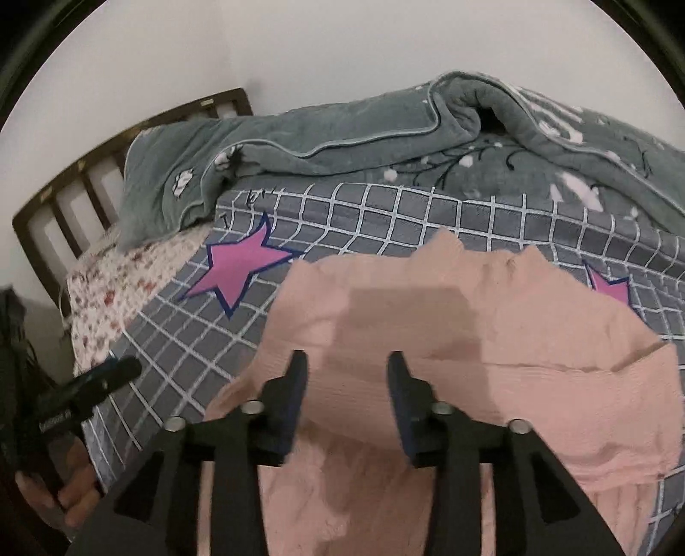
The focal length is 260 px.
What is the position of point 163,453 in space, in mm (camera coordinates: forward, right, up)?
(51, -53, -47)

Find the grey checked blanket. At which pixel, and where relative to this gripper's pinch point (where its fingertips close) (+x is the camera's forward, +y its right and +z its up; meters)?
[385, 210], offset (0.198, 0.048, 0.141)

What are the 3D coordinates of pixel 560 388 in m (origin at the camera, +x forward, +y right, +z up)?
(0.134, 0.153, -0.070)

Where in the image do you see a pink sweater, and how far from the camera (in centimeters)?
[492, 342], 18.0 centimeters

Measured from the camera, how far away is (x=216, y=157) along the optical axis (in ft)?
1.278

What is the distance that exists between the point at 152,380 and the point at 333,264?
23.5 centimetres

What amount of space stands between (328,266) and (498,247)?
198mm

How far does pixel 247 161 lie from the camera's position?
15.58 inches

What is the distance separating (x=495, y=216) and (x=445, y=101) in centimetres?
17.7

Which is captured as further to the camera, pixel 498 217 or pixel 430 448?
pixel 498 217

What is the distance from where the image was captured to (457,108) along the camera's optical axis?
10.73 inches

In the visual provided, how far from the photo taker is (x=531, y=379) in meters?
0.147

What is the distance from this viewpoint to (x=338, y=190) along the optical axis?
0.342m

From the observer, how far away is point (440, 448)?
2.54 inches

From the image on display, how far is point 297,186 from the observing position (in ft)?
1.197

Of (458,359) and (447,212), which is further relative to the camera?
(447,212)

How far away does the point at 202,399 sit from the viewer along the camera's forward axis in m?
0.188

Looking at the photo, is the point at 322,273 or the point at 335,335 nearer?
the point at 335,335

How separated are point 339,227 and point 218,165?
26.6 centimetres
